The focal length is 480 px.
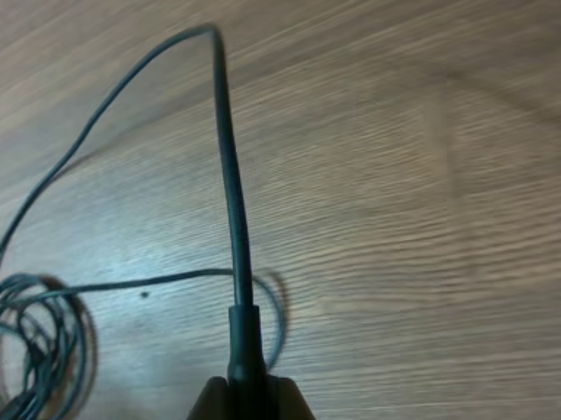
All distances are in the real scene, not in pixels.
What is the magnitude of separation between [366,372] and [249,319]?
0.478 feet

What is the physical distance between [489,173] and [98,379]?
25.5cm

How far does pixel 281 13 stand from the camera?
11.54 inches

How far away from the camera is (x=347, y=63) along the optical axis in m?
0.267

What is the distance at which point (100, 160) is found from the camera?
1.091ft

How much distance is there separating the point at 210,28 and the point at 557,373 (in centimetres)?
27.0

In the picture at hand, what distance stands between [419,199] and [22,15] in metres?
0.383

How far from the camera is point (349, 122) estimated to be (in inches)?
10.21

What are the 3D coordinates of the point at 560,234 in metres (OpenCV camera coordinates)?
(0.119, 0.011, 0.207)

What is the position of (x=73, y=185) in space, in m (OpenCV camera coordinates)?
(-0.151, -0.018, 0.339)

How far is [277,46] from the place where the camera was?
0.949ft

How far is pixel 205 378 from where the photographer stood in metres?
0.262

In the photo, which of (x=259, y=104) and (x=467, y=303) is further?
(x=259, y=104)

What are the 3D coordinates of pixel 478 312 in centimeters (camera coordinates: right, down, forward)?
(8.7, 4.6, 21.3)

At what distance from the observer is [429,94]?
9.62 inches

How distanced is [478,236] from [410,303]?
0.043m

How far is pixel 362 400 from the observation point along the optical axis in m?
0.225

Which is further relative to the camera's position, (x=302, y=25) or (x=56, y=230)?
(x=56, y=230)

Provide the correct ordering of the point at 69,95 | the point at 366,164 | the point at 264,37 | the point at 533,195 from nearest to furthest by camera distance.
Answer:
the point at 533,195 < the point at 366,164 < the point at 264,37 < the point at 69,95

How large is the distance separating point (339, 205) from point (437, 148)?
55 mm

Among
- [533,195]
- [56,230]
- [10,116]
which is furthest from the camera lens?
[10,116]

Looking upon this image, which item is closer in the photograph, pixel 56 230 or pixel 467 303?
pixel 467 303

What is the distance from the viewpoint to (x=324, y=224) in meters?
0.252
